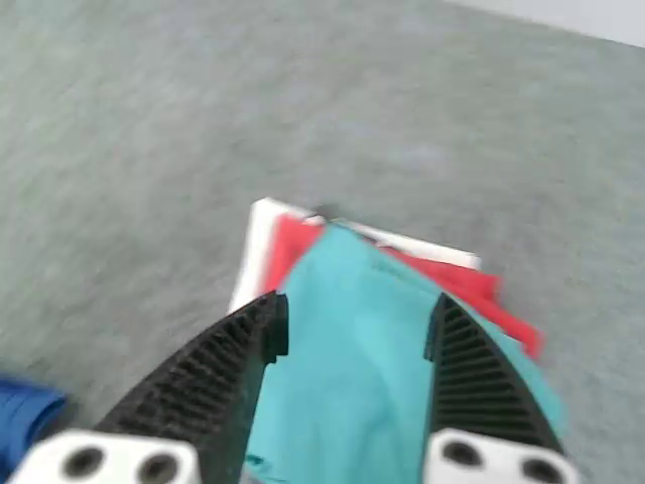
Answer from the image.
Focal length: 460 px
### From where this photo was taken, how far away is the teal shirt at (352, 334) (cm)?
26.0 centimetres

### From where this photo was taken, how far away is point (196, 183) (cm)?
32.4 centimetres

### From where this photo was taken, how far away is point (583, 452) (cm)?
33.8 centimetres

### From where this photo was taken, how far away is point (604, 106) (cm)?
39.2 centimetres

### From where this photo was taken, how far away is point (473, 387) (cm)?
9.7 centimetres

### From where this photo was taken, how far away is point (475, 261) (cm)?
34.6 centimetres

